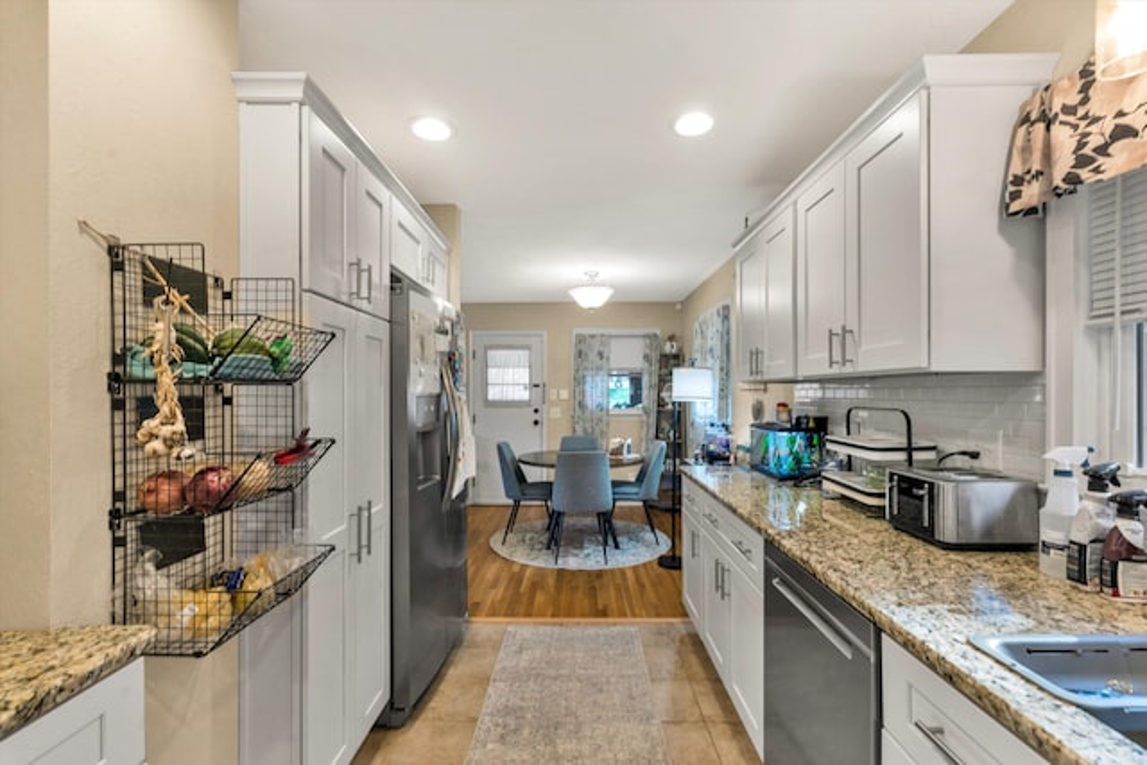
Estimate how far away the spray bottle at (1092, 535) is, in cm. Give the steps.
Edges: (1103, 463), (1082, 587)
True span ≈ 28.1 cm
Apparent span = sqrt((1103 - 1082)^2 + (587 - 463)^2) = 126 px
Focal length ≈ 500 px
Depth = focal length * true span / apparent span = 500 * 28.1 / 126 = 111.5 cm
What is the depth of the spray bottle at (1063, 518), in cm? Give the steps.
Edges: (1070, 445), (1042, 572)
True span ≈ 30.8 cm
Apparent span = sqrt((1070 - 1042)^2 + (572 - 445)^2) = 130 px
Depth = focal length * true span / apparent span = 500 * 30.8 / 130 = 118.5 cm
